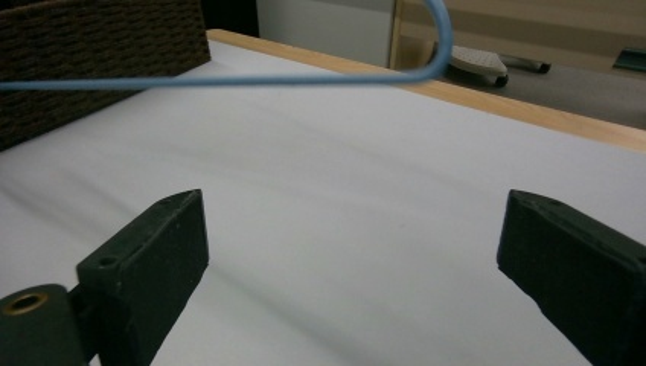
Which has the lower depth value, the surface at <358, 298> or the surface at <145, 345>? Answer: surface at <145, 345>
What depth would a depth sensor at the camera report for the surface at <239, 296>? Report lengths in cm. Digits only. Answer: 22.7
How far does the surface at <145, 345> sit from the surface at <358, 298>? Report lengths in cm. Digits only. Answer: 17.5
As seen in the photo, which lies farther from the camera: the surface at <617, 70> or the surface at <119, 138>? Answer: surface at <617, 70>
